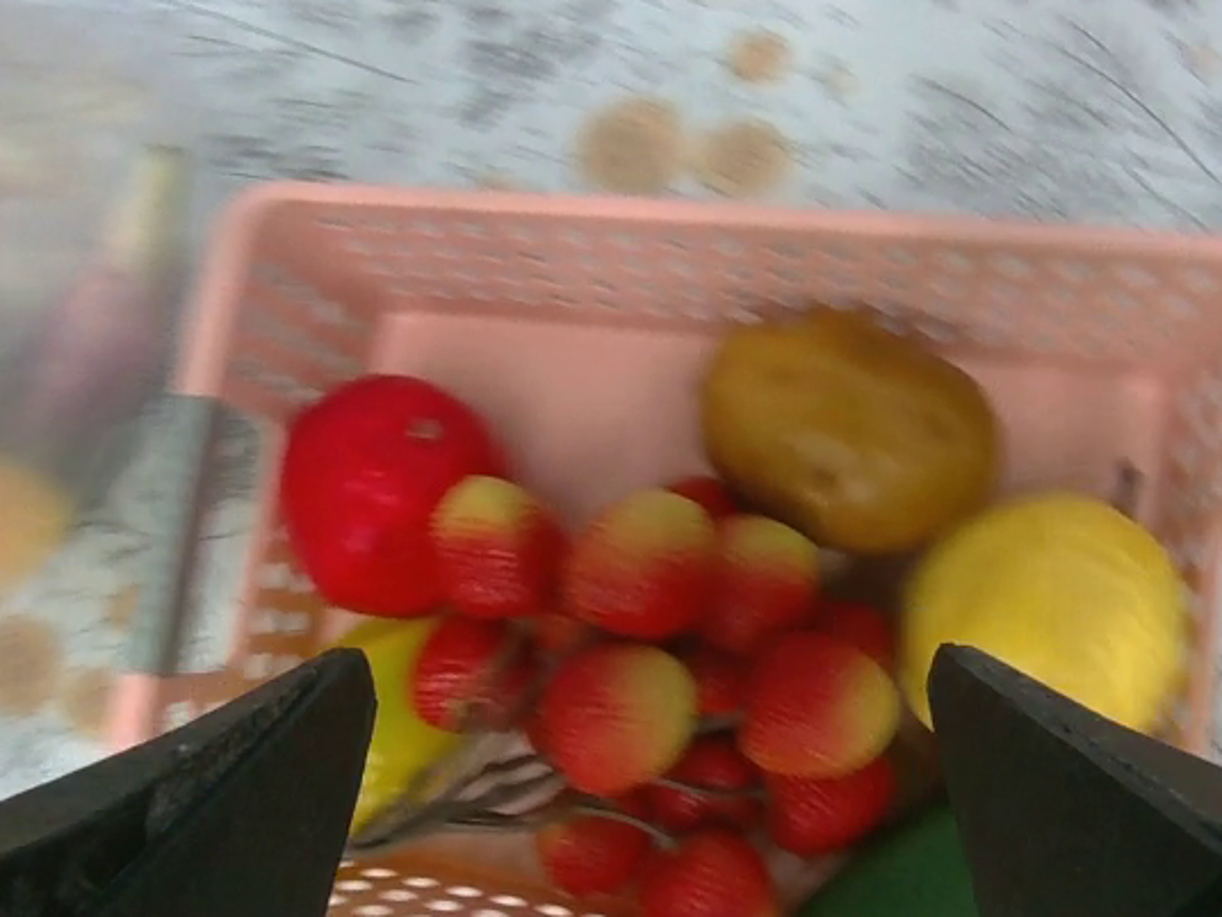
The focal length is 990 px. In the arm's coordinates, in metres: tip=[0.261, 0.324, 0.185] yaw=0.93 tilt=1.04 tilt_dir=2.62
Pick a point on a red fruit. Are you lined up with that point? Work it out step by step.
Red fruit: pixel (386, 441)
Spot straight below the gripper: (743, 683)
Offset right in the picture ≈ -0.099 m
Offset up in the picture ≈ 0.069 m
Picture right, in the arm's axes = (cos(yaw), sin(yaw)) = (cos(0.93), sin(0.93)) = (0.598, 0.802)
Picture up, in the arm's axes = (-sin(yaw), cos(yaw)) = (-0.802, 0.598)
Move = offset right × picture right + offset up × picture up = -0.099 × (0.598, 0.802) + 0.069 × (-0.802, 0.598) = (-0.115, -0.038) m
Target = tip + move = (0.261, 0.324) + (-0.115, -0.038) = (0.146, 0.286) m
Distance to move = √((-0.115)² + (-0.038)²) = 0.121 m
Lined up (within 0.02 m)? 0.121 ≥ 0.02, so no
